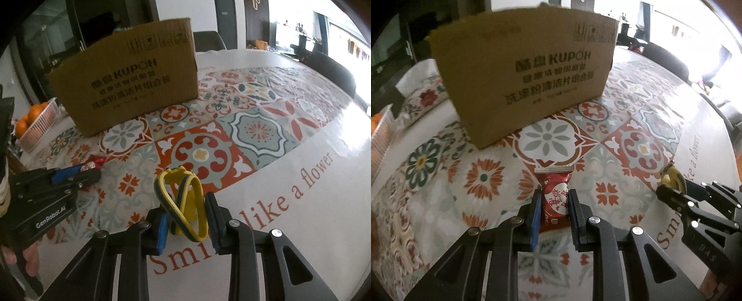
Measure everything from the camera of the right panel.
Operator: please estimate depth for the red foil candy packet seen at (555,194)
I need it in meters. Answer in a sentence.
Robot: The distance from the camera to the red foil candy packet seen at (555,194) is 0.108 meters.
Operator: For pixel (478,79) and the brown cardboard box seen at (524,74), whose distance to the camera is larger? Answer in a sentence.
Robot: Seen from the camera, of pixel (478,79) and the brown cardboard box seen at (524,74) the further one is the brown cardboard box seen at (524,74).
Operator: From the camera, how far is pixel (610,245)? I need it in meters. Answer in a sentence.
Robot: The camera sees pixel (610,245) at a depth of 0.054 meters.
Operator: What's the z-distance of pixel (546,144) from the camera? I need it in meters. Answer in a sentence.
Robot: Pixel (546,144) lies at roughly 0.174 meters from the camera.
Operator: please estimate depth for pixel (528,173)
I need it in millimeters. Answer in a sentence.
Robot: The camera sees pixel (528,173) at a depth of 152 millimeters.
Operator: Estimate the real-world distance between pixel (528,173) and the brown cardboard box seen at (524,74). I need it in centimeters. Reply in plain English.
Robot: Straight-line distance, pixel (528,173) to the brown cardboard box seen at (524,74): 10.5 centimeters.
